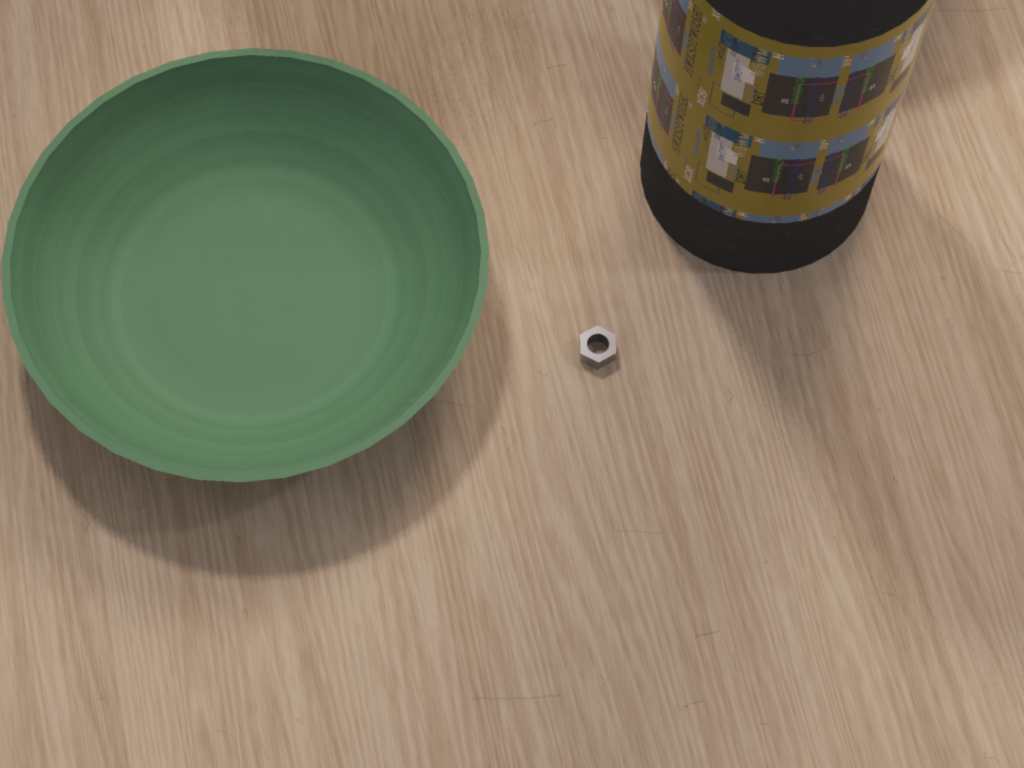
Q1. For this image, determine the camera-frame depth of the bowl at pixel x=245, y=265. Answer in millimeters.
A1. The bowl at pixel x=245, y=265 has a depth from the camera of 820 millimeters.

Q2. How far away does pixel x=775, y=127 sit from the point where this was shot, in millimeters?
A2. Seen from the camera, pixel x=775, y=127 lies at a depth of 730 millimeters.

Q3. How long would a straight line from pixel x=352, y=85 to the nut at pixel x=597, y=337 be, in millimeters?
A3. The straight-line distance between pixel x=352, y=85 and the nut at pixel x=597, y=337 is 130 millimeters.

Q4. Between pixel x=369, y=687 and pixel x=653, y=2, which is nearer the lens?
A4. Measured from the camera, the closer of pixel x=653, y=2 and pixel x=369, y=687 is pixel x=369, y=687.

